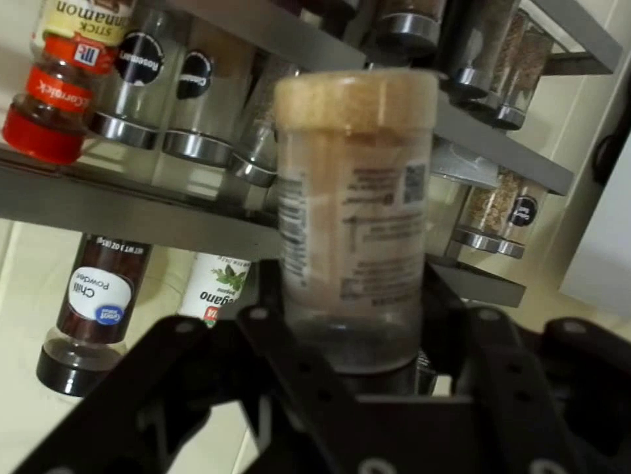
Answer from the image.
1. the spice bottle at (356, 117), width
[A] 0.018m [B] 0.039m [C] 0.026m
[B] 0.039m
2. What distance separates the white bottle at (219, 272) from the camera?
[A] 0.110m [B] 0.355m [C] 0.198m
[B] 0.355m
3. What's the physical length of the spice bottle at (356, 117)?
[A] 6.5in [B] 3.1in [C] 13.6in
[B] 3.1in
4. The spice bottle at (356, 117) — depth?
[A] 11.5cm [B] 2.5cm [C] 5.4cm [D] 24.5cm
[A] 11.5cm
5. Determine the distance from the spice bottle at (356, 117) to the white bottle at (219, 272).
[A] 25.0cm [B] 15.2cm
[A] 25.0cm
